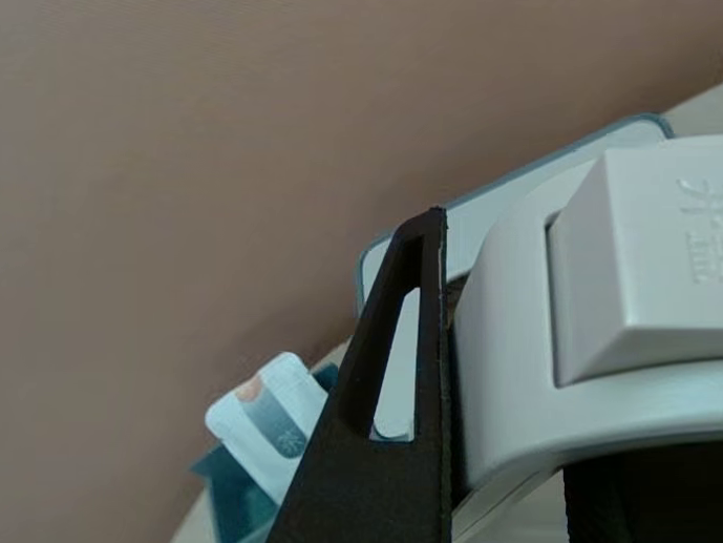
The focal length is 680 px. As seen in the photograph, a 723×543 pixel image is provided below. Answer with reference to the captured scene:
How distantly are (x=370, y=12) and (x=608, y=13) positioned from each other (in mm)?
135

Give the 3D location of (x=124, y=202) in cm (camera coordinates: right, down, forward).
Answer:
(-11.7, -3.5, 35.6)

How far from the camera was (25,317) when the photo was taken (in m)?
0.39

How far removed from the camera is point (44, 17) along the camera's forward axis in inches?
11.25

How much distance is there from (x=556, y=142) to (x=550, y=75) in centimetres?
5.1

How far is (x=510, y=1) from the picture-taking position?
33.7 cm

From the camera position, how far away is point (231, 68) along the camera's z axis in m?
0.32

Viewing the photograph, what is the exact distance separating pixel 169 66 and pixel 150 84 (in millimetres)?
12

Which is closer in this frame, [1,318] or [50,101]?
[50,101]

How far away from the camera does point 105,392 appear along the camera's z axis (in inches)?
17.43

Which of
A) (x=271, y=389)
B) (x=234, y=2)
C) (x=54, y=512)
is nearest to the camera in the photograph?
(x=234, y=2)

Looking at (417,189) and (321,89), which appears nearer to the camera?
(321,89)

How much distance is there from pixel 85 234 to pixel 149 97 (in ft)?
0.28

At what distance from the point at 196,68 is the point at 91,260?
0.12m

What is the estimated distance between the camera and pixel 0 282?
1.203ft

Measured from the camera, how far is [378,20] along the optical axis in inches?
12.81

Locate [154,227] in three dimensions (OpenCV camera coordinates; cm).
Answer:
(-10.7, -2.3, 37.1)

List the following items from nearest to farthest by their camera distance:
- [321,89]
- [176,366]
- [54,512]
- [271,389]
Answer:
[321,89] → [271,389] → [176,366] → [54,512]

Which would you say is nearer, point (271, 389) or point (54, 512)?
point (271, 389)

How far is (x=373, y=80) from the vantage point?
34.8 cm

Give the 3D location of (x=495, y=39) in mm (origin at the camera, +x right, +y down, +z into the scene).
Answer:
(70, -121, 351)

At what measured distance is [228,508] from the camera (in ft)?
1.40

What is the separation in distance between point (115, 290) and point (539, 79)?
0.861 feet
